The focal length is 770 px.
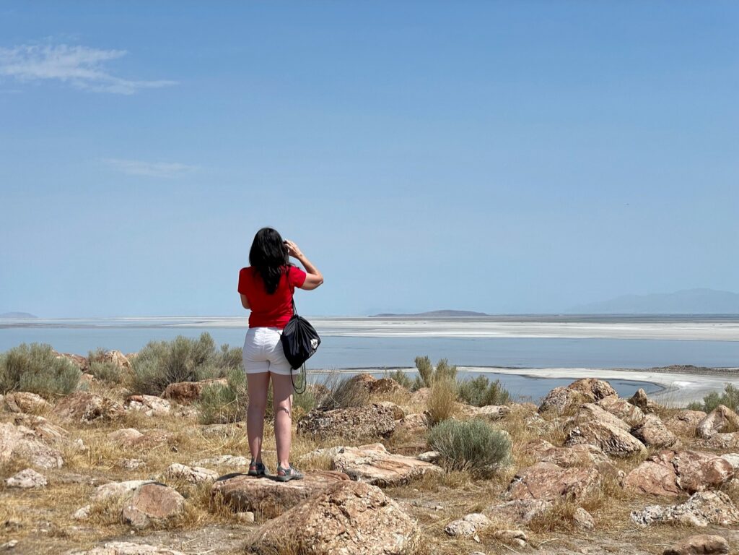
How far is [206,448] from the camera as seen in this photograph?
28.2ft

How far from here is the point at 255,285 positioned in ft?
19.6

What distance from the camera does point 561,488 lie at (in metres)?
6.53

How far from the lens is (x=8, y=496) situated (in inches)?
235

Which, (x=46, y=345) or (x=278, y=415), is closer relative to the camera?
(x=278, y=415)

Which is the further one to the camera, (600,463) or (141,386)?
(141,386)

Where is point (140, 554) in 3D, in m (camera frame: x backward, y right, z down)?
(-4.29, -1.28, 1.54)

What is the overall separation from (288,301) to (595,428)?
16.7ft

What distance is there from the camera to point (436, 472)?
739cm

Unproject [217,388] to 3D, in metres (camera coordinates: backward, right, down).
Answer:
(-11.38, -2.24, 1.64)

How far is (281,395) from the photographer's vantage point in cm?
605

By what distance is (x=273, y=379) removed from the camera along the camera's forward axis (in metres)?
6.03

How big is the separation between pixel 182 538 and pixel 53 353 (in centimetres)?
943

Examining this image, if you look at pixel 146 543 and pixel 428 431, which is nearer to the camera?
pixel 146 543

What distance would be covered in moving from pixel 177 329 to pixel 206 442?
6482 centimetres

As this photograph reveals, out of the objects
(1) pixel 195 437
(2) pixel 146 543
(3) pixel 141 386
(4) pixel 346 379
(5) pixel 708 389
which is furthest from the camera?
(5) pixel 708 389

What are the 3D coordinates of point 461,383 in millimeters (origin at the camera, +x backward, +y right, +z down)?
(-14828, 1771, 2035)

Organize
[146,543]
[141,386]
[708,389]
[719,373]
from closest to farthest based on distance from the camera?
1. [146,543]
2. [141,386]
3. [708,389]
4. [719,373]

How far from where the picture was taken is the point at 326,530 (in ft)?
15.3

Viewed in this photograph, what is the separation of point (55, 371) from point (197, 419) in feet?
11.1

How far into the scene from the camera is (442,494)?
6957 mm

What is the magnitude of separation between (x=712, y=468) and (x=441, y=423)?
9.07 feet

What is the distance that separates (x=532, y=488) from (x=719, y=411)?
608 centimetres
